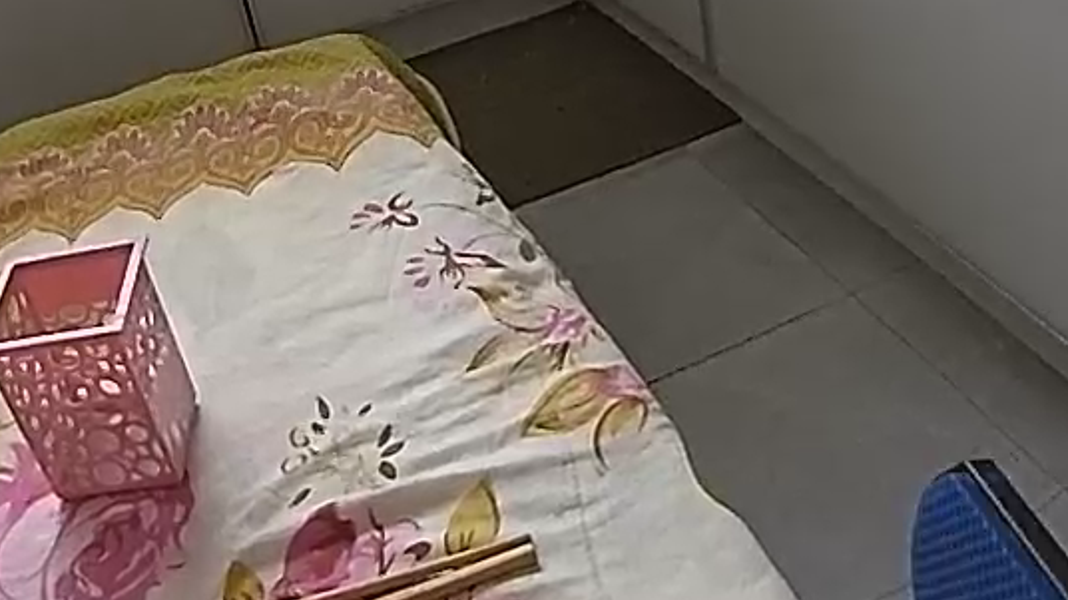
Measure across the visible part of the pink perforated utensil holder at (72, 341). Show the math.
Physical size: about 12.1 cm
Edge pixels: (42, 256), (122, 492)
Size in pixels = sqrt((122 - 42)^2 + (492 - 256)^2) = 249 px
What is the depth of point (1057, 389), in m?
0.885
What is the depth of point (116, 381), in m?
0.532
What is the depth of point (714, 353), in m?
1.022
